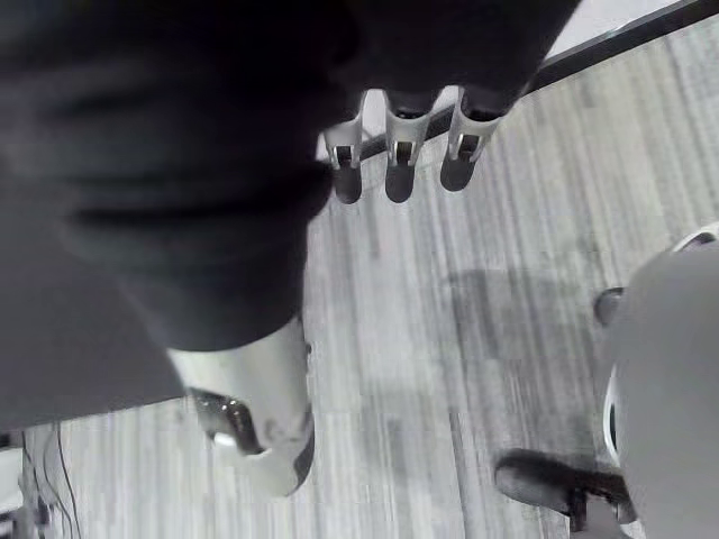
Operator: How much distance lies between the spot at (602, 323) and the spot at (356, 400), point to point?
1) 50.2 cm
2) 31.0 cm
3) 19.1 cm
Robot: 1) 50.2 cm
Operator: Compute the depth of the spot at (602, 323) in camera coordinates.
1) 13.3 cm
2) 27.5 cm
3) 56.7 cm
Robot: 3) 56.7 cm
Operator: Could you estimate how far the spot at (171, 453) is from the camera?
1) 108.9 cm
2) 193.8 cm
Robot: 1) 108.9 cm
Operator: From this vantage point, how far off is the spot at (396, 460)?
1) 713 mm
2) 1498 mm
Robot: 1) 713 mm
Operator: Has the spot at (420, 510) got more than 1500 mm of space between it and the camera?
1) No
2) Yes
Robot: 1) No
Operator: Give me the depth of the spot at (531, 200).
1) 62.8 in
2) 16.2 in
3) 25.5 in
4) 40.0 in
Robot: 3) 25.5 in
